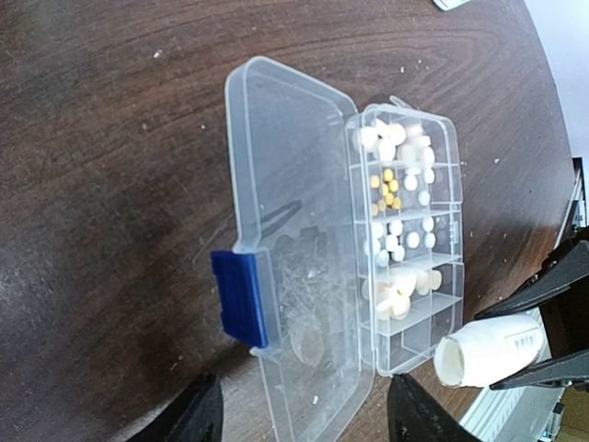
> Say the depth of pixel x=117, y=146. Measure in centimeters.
8.9
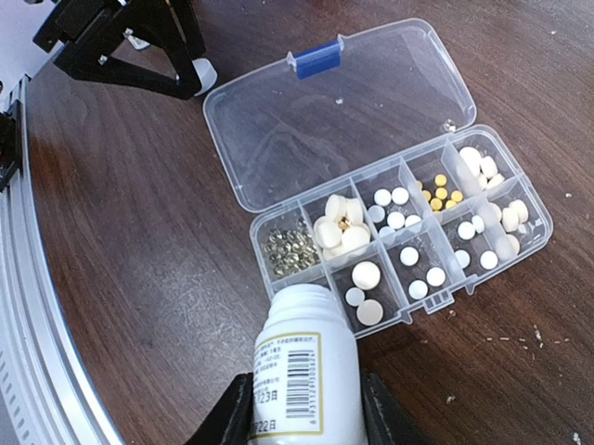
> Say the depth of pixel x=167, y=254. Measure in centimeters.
16.7
